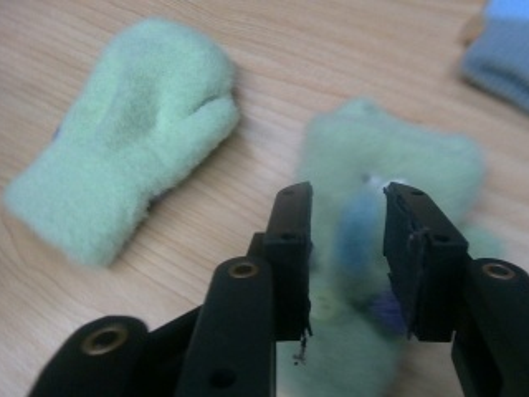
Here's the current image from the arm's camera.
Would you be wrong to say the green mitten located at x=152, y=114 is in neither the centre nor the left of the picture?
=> Yes.
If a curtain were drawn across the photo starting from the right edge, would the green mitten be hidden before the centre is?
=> No.
